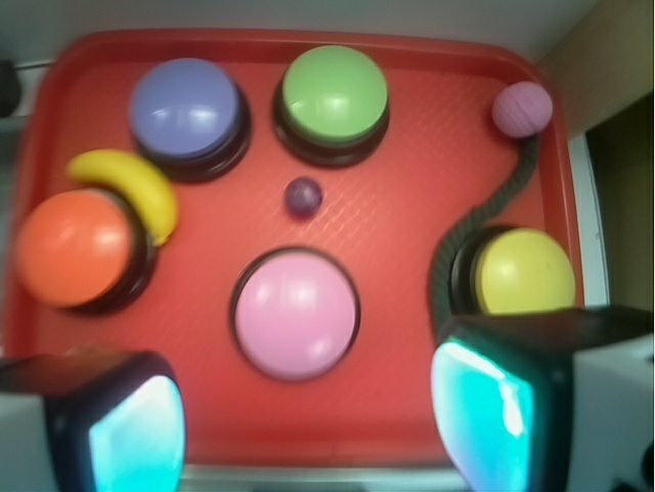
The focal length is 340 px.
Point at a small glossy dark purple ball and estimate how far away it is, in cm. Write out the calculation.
Position in the image: (304, 196)
Opposite edges: (303, 177), (303, 216)
Apparent size = 216 - 177 = 39 px
True size: about 2.6 cm
Distance from the camera = focal length * true size / apparent size = 340 * 2.6 / 39 = 22.7 cm
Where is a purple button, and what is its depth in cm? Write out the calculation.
Position in the image: (186, 106)
Opposite edges: (145, 74), (234, 163)
Apparent size = sqrt((234 - 145)^2 + (163 - 74)^2) = 126 px
True size: about 8.6 cm
Distance from the camera = focal length * true size / apparent size = 340 * 8.6 / 126 = 23.2 cm
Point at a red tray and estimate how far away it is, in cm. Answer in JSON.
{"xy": [399, 309], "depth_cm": 23.8}
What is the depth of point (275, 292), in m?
0.205
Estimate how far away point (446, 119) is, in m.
0.263
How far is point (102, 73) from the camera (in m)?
0.250
